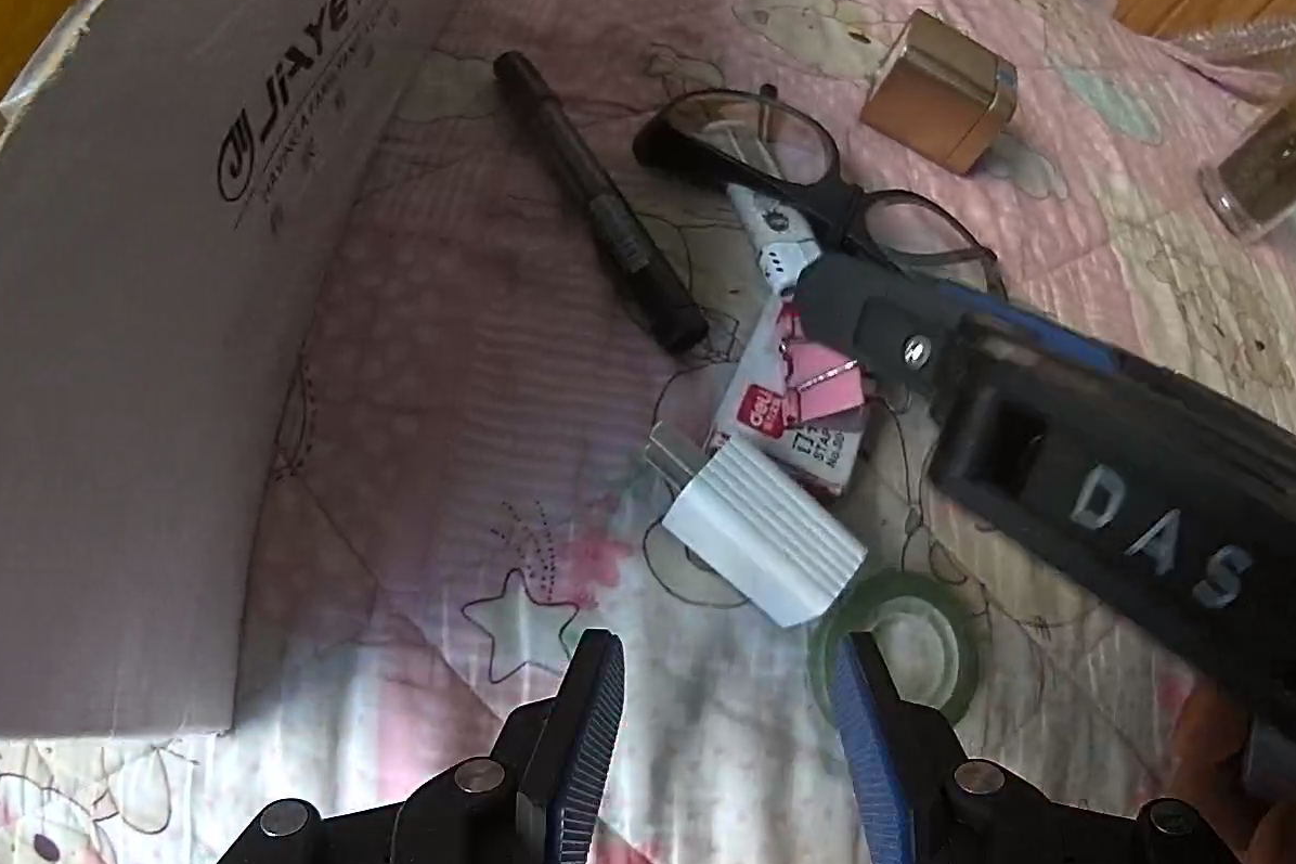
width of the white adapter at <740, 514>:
0.03 metres
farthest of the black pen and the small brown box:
the small brown box
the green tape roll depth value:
0.18 metres
